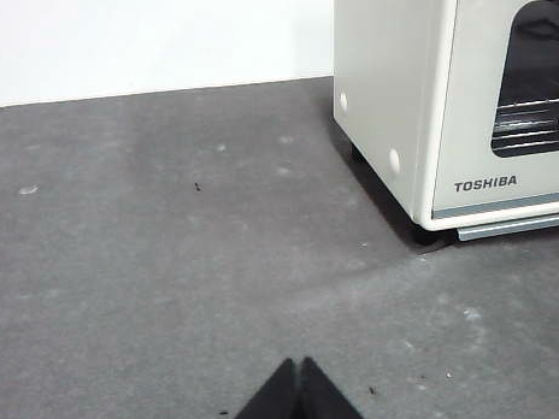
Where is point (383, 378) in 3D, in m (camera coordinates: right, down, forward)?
(0.053, 0.087, 0.274)

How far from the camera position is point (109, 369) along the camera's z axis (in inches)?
11.39

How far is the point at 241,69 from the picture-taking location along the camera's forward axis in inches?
27.70

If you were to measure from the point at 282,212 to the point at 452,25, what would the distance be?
193mm

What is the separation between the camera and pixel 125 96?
69.3 centimetres

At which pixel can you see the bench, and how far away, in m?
[145, 289], 0.348 m

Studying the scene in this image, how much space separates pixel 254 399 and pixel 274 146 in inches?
17.86

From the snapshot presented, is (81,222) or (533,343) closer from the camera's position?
(533,343)

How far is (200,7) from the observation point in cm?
65.8

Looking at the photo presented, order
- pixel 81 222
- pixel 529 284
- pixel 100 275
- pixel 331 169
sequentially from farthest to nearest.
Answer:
pixel 331 169
pixel 81 222
pixel 100 275
pixel 529 284

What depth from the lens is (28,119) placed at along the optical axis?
632 mm

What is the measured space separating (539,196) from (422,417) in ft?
0.581

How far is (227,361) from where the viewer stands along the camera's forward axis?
0.950ft

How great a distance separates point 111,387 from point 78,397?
16 mm

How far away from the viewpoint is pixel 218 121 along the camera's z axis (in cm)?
60.8

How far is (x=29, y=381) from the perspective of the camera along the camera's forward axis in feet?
0.933

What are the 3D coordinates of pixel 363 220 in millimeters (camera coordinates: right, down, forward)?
(63, 9, 409)

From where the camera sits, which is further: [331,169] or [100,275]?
[331,169]
